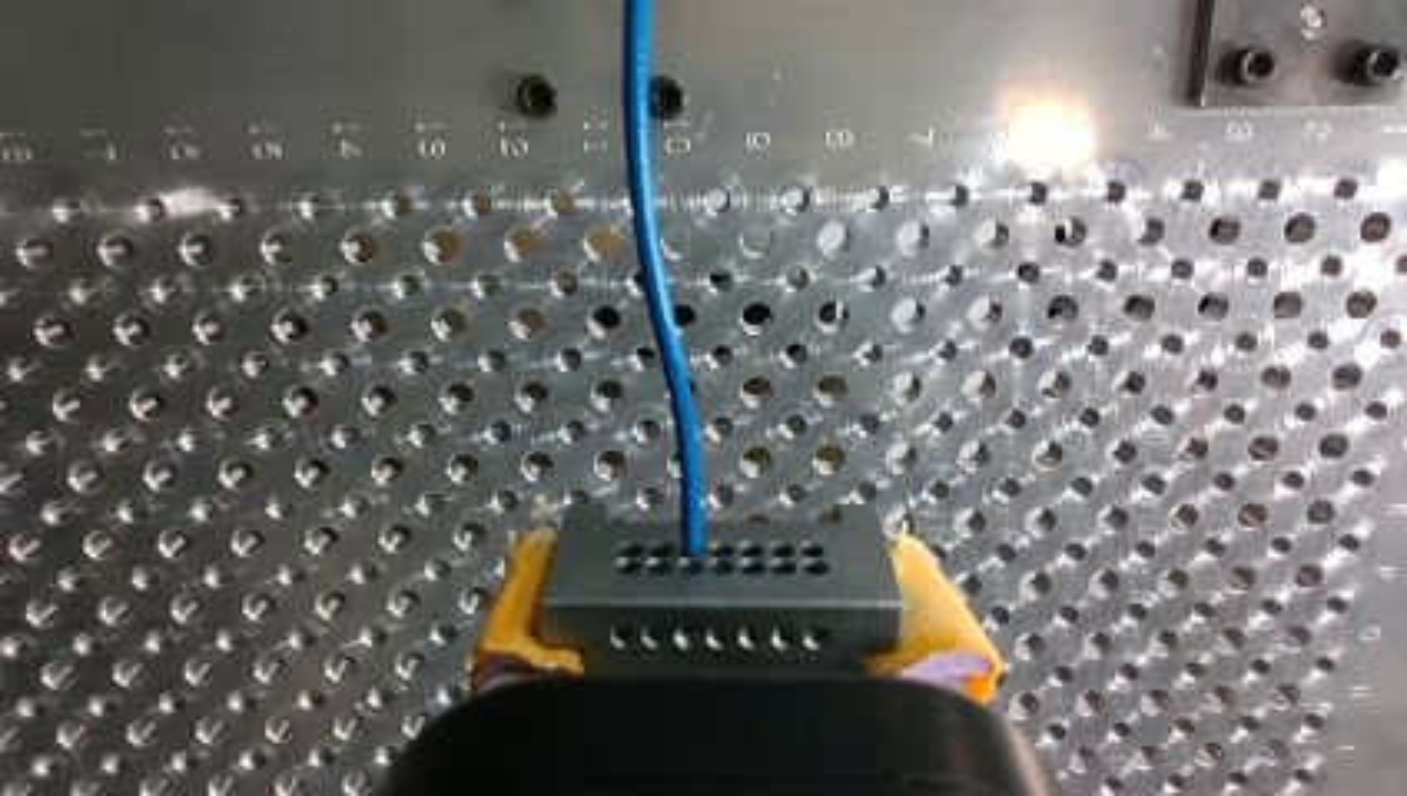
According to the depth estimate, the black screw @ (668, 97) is 0.24 meters from the camera.
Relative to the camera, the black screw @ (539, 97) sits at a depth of 0.24 meters.
